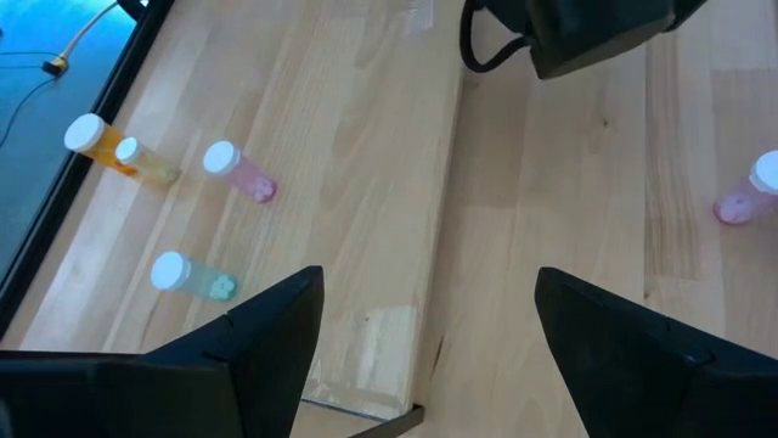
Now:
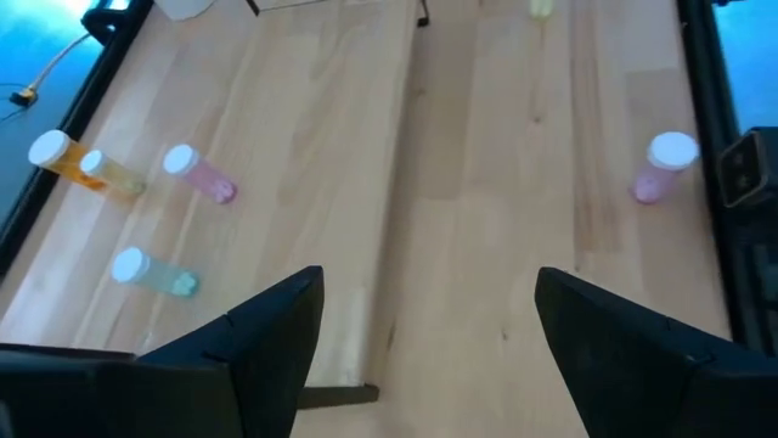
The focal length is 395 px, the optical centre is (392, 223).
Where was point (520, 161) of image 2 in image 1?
[585, 168]
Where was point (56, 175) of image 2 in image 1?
[90, 160]
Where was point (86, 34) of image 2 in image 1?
[116, 3]
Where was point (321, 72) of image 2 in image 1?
[368, 60]
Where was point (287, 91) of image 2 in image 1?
[330, 81]
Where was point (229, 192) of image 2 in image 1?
[268, 191]
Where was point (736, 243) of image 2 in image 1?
out of view
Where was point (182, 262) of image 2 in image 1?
[220, 263]
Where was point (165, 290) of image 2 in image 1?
[202, 292]
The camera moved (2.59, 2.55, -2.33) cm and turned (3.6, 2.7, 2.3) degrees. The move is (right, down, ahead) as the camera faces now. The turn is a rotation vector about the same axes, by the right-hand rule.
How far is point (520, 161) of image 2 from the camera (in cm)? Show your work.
Match in image 1: (585, 168)
Lens distortion: small
Corrected for the turn = (585, 168) rotated by (-3.6, -2.7, -2.3) degrees = (559, 187)
Shift in x = 559 − 520 = 39 px
Pixels from centre = 559 − 392 = 167 px
Depth = (focal length × move right − pixels from centre × move ahead) ÷ shift = (395 × 2.59 − 167 × (-2.33)) ÷ 39 = (1023.05 − (-389.11)) ÷ 39 = 1412.16 ÷ 39 = 36.2 cm
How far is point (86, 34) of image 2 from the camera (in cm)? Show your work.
Match in image 1: (116, 3)
Lens distortion: small
Corrected for the turn = (116, 3) rotated by (-3.6, -2.7, -2.3) degrees = (89, 39)
Shift in y = 39 − 34 = 5 px, too small to triangulate
Depth by eye ≈ 64.0 cm
